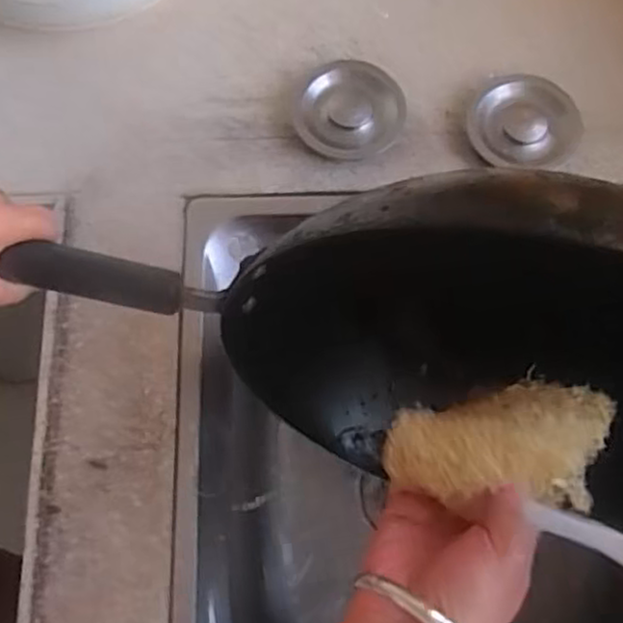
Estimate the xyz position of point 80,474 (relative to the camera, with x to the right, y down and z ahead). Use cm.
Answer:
(-15.1, 10.6, 47.8)

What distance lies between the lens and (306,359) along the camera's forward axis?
47.8 cm

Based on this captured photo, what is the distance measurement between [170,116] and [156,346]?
0.181 m

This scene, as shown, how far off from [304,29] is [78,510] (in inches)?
15.82

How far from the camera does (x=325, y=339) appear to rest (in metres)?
0.469

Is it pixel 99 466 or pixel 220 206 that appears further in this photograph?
pixel 220 206

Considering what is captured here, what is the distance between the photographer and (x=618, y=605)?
2.022 feet

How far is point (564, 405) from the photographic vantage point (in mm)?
348

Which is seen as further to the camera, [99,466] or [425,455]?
[99,466]

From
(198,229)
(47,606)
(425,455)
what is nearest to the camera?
(425,455)

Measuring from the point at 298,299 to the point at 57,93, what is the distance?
0.891 ft

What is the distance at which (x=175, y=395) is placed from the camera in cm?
49.3

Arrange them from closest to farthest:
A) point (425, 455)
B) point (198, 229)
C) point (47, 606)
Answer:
point (425, 455), point (47, 606), point (198, 229)

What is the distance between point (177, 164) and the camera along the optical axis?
0.550 m

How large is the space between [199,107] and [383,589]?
1.275 feet

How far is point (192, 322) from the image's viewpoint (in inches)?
19.02

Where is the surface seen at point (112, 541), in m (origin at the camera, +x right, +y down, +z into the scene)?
(-0.127, 0.147, 0.465)

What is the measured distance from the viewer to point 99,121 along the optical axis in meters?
0.559

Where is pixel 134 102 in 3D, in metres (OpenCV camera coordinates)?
(-0.135, -0.159, 0.562)

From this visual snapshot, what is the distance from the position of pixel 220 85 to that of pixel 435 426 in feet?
1.153

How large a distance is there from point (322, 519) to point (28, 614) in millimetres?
274

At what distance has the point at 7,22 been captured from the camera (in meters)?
0.550

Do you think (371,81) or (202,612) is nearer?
(202,612)
